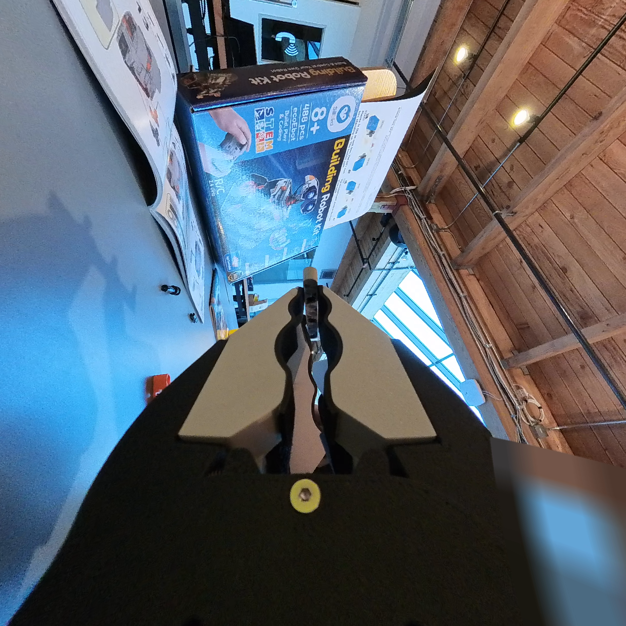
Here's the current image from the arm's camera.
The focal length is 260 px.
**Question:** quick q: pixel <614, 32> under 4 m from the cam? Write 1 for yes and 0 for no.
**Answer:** 1

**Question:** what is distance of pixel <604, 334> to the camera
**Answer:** 1.92 m

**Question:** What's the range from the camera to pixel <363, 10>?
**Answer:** 3.27 m

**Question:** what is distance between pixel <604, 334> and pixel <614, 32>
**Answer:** 2.17 m

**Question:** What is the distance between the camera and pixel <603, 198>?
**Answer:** 2.03 m

